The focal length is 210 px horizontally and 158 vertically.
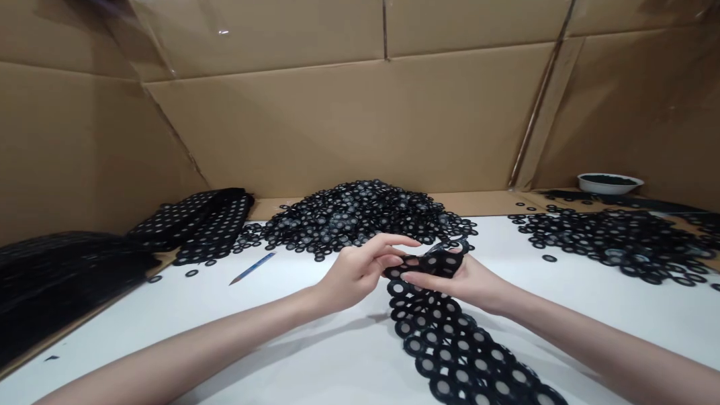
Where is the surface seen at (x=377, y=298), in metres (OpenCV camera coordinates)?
(0.024, 0.177, 0.293)

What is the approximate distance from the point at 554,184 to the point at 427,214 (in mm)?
442

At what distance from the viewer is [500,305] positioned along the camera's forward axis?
19.0 cm

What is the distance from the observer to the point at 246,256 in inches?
16.68

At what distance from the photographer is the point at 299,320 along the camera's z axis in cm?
20.7

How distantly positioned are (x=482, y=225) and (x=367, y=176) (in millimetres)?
363

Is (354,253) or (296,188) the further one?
(296,188)

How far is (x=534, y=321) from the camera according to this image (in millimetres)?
182

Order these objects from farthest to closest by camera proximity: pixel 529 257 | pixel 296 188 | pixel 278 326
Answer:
pixel 296 188, pixel 529 257, pixel 278 326

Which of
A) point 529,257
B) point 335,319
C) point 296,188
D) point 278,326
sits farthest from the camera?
point 296,188

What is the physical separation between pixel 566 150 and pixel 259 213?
860 millimetres

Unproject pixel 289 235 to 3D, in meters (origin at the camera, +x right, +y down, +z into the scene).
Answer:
(-0.155, 0.096, 0.469)

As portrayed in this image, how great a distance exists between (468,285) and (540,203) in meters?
0.49

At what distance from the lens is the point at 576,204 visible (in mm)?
503

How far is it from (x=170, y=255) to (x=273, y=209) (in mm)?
259

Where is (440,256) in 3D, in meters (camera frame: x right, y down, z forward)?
(0.088, 0.078, 0.229)

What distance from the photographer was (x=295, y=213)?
52.6 cm

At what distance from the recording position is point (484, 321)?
0.25m

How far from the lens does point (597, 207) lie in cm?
48.6

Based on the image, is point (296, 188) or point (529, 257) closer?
point (529, 257)

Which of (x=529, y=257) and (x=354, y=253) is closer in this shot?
(x=354, y=253)

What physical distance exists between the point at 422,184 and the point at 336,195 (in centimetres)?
28.7

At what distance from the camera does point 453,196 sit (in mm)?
633
